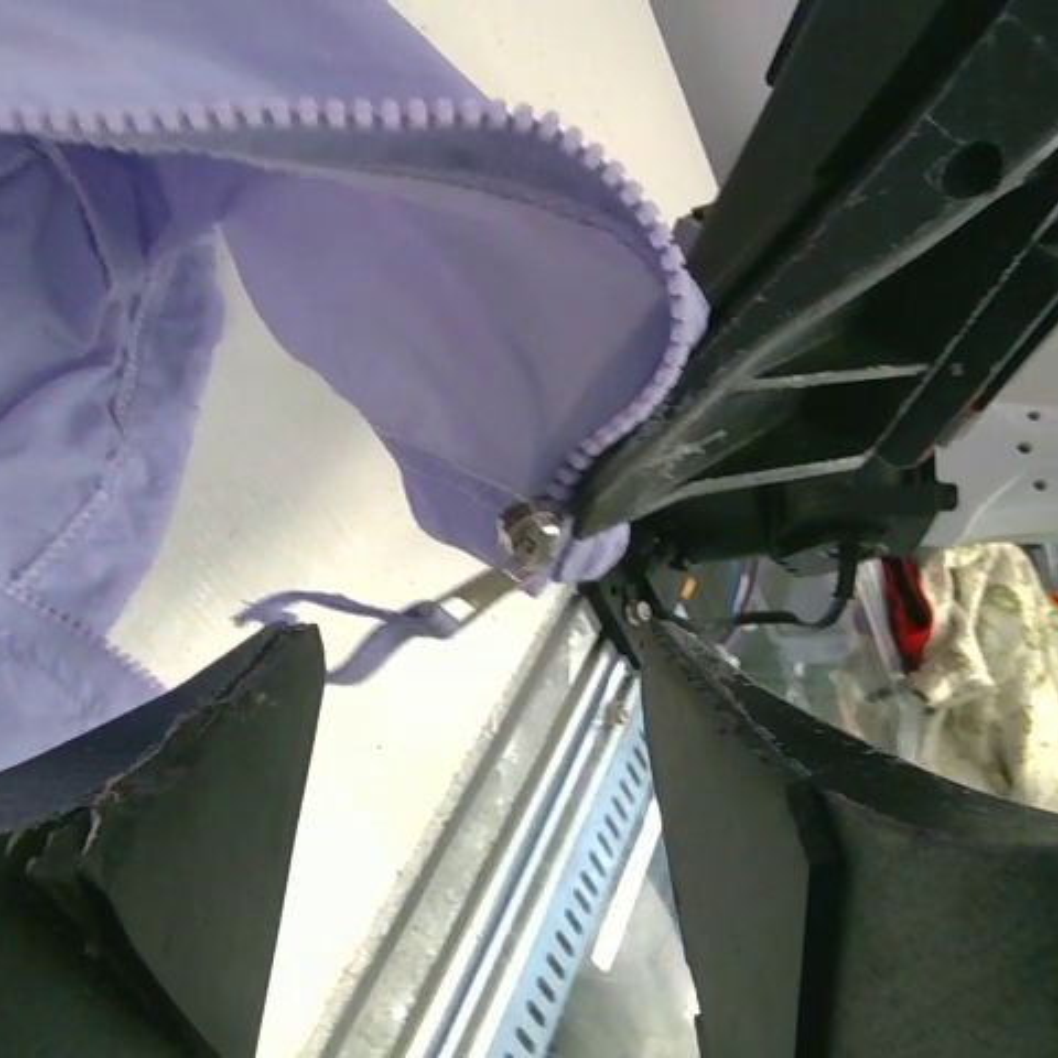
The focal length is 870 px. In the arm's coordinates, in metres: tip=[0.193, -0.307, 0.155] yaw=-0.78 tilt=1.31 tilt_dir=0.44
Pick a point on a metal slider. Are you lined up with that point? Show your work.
Metal slider: pixel (532, 536)
Where the gripper would land if lowered vertically: (100, 683)
Offset right in the picture ≈ 0.001 m
Offset up in the picture ≈ 0.018 m
Picture right, in the arm's axes = (cos(yaw), sin(yaw)) = (cos(-0.78), sin(-0.78)) = (0.711, -0.703)
Picture up, in the arm's axes = (-sin(yaw), cos(yaw)) = (0.703, 0.711)
Move = offset right × picture right + offset up × picture up = 0.001 × (0.711, -0.703) + 0.018 × (0.703, 0.711) = (0.013, 0.012) m
Goal = tip + move = (0.193, -0.307) + (0.013, 0.012) = (0.206, -0.295) m
Length of the move = √(0.013² + 0.012²) = 0.018 m
Lined up (within 0.02 m)? 0.018 < 0.02, so yes
